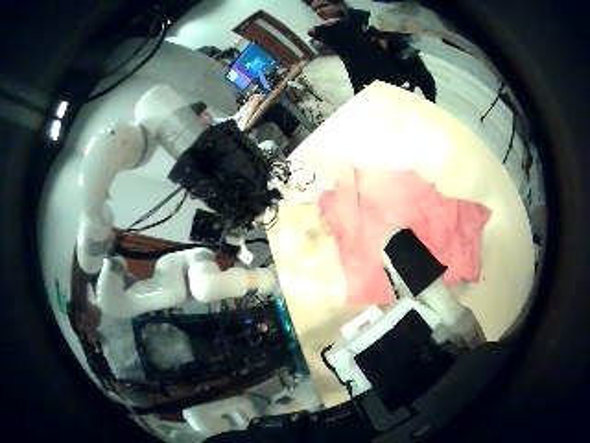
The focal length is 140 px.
Q: Estimate depth: the point at (x=212, y=299). (Unit: m)
A: Approx. 0.310 meters.
Q: Could you check which is nearer to the camera, the point at (x=364, y=178) or the point at (x=218, y=170)?
A: The point at (x=218, y=170).
Q: So which is further, the point at (x=255, y=277) or the point at (x=240, y=165)?
A: The point at (x=255, y=277).
Q: depth of the point at (x=347, y=255)
(Unit: m)
A: Approx. 0.284 meters.
